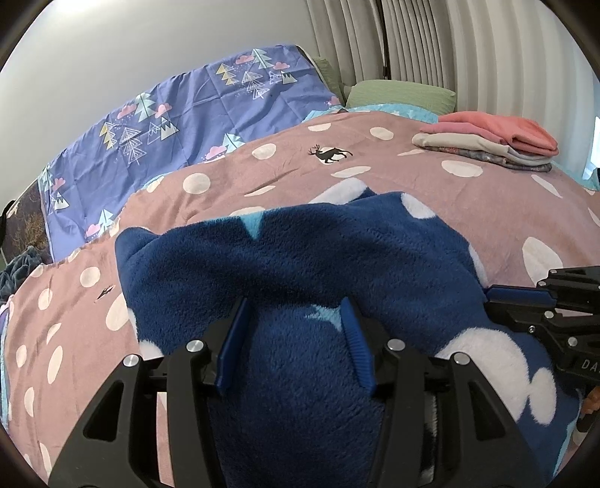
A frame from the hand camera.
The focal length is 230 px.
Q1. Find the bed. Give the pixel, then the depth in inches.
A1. <468, 195>, 8.7 in

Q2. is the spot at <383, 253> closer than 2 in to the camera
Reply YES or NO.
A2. NO

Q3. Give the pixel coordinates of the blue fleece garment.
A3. <300, 263>

